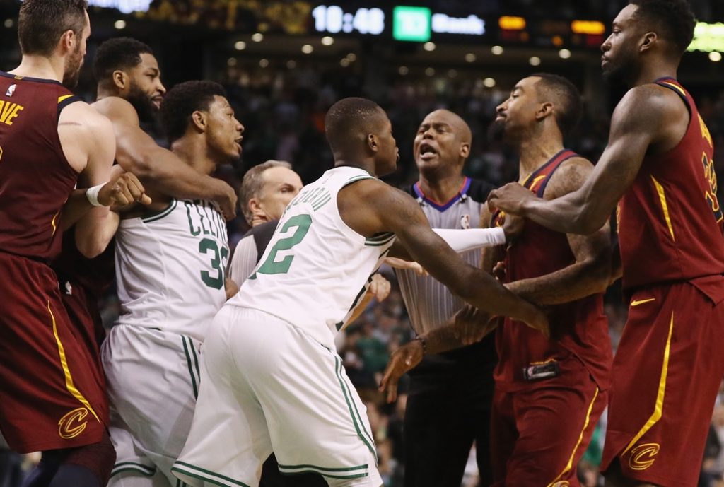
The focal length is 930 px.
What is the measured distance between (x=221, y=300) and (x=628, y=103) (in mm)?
2062

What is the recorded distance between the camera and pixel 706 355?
3.65 meters

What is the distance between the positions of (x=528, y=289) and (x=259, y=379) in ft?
4.52

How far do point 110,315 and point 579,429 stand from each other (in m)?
8.77

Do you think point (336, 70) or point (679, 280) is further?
point (336, 70)

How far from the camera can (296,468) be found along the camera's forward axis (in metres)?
3.73

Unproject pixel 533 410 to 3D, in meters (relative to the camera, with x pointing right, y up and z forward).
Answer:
(0.80, -0.78, 4.32)

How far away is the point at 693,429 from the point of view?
11.9 feet

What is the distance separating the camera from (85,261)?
4.26m

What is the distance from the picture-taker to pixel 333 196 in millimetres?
3898

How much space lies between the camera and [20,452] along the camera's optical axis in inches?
142

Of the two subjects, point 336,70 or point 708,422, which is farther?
point 336,70

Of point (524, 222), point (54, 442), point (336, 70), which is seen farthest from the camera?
point (336, 70)

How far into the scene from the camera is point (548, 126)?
4.88 m

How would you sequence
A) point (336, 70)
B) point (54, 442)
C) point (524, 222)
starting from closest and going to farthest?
1. point (54, 442)
2. point (524, 222)
3. point (336, 70)

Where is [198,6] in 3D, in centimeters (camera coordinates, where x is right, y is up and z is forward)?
(-300, 434, 1697)

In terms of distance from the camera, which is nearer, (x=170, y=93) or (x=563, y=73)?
(x=170, y=93)

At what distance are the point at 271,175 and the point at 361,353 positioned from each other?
5.99m

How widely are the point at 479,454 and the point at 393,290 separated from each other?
28.7 feet

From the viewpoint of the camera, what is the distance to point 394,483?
881cm

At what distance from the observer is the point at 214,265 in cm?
444

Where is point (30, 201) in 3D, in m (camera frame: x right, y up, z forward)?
(-1.33, 0.17, 3.71)

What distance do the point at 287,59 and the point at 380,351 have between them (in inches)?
534
